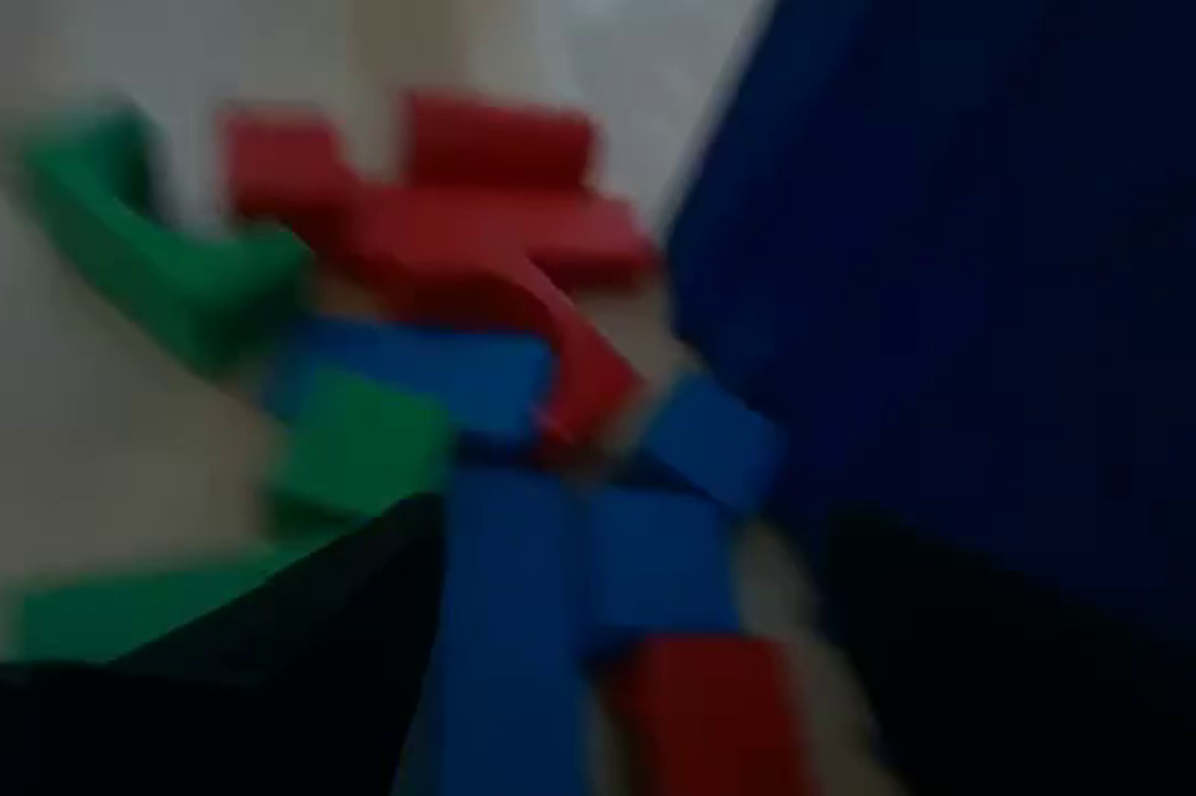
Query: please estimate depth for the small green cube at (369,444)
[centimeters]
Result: ~14.4 centimeters.
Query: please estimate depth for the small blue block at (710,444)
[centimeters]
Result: ~17.5 centimeters.
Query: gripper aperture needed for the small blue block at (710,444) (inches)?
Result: ~1.3 inches.
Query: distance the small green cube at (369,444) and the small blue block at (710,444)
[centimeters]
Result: ~8.0 centimeters.
